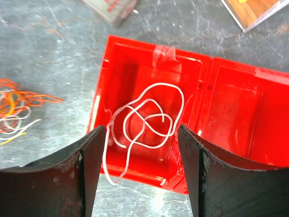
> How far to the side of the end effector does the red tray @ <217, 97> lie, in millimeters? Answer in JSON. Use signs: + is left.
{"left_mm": -116}
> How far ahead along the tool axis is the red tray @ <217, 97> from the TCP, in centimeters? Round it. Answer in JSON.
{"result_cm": 10}
